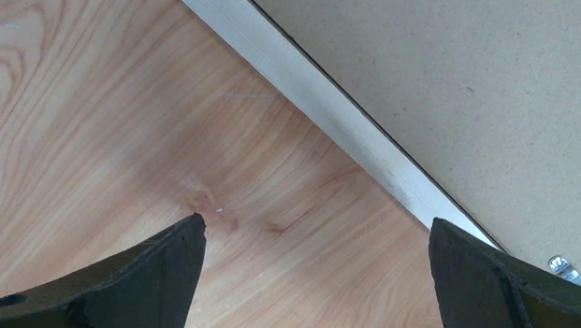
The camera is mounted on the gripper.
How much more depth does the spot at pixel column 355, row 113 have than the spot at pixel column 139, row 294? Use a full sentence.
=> The depth of the spot at pixel column 355, row 113 minus the depth of the spot at pixel column 139, row 294 comes out to 0.070 meters.
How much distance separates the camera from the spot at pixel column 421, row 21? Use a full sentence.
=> From where the picture was taken, the spot at pixel column 421, row 21 is about 0.154 meters away.
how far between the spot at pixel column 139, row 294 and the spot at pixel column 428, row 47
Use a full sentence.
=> Between the spot at pixel column 139, row 294 and the spot at pixel column 428, row 47, the distance is 0.133 meters.
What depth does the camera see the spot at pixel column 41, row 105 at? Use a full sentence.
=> Judging by eye, the spot at pixel column 41, row 105 is 0.170 meters from the camera.
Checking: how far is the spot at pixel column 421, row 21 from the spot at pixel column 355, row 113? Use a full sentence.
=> A straight line from the spot at pixel column 421, row 21 to the spot at pixel column 355, row 113 would be 0.043 meters long.
